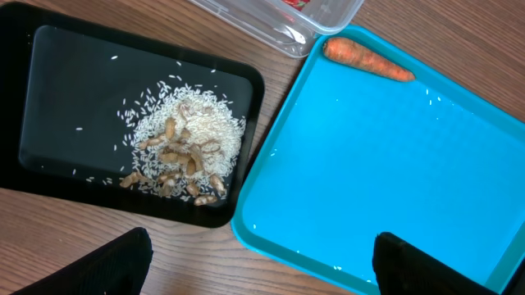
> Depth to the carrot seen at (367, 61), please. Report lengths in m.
about 0.305 m
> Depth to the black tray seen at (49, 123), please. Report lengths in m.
about 0.304 m
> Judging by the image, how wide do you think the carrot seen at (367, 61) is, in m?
about 0.022 m
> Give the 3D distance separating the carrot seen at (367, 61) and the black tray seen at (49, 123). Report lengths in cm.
about 37.2 cm
